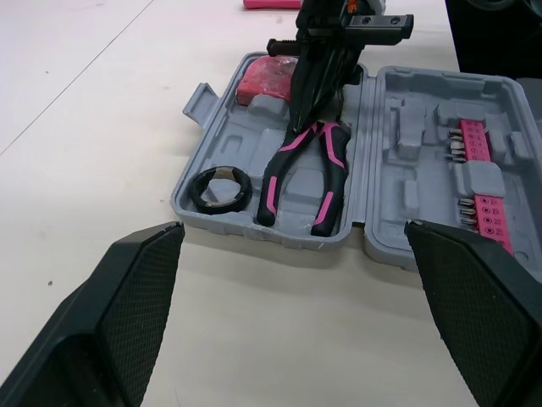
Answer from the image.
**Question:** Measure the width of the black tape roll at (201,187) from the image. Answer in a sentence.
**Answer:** To fit around the black tape roll at (201,187), the fingers should spread 4.4cm.

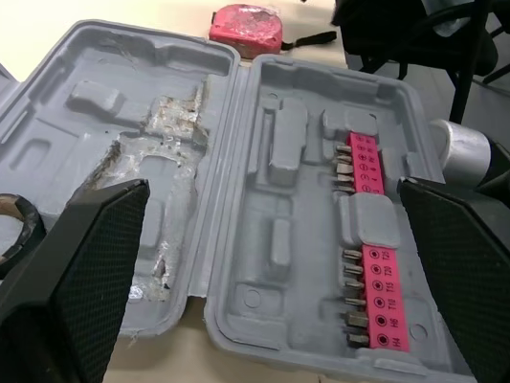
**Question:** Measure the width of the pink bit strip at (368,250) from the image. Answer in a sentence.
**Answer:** To fit around the pink bit strip at (368,250), the fingers should spread 1.6cm.

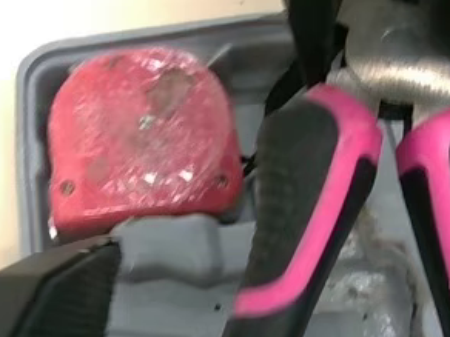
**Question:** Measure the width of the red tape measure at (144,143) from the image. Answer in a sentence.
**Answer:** To fit around the red tape measure at (144,143), the fingers should spread 5.9cm.

